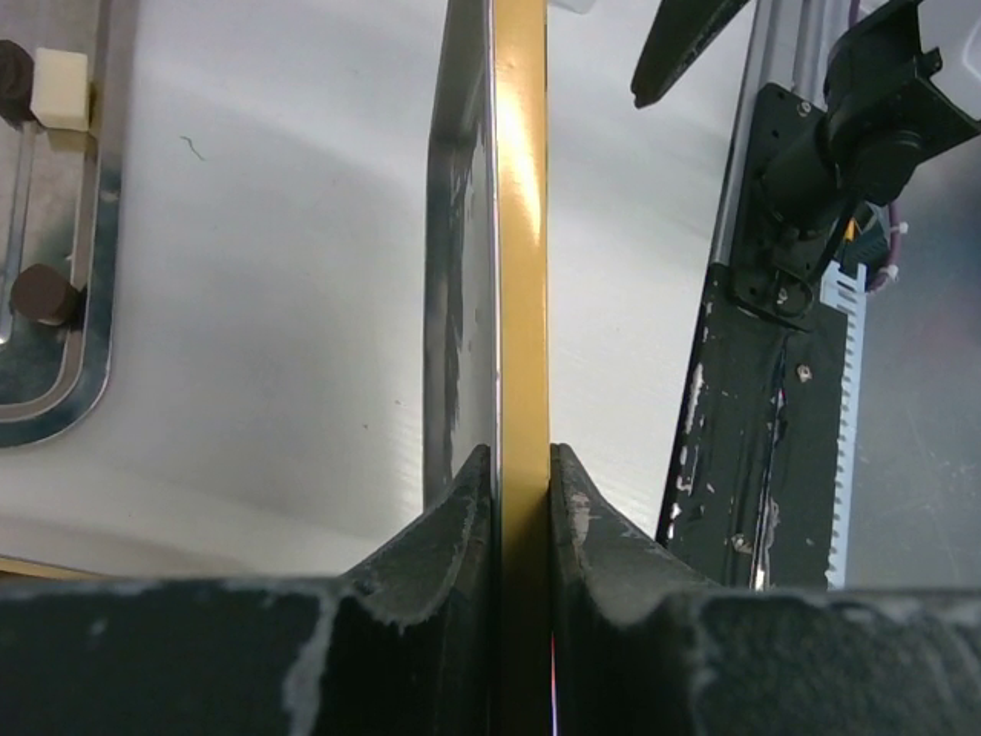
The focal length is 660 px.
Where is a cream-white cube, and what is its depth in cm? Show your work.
Location: (59, 103)
Opposite edges: (59, 51), (59, 128)
Span in the image = 128 - 51 = 77 px
Real span: about 3.8 cm
Distance from the camera = focal length * real span / span in the image = 660 * 3.8 / 77 = 32.6 cm
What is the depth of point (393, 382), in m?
0.34
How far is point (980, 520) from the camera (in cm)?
46.6
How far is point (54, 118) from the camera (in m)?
0.31
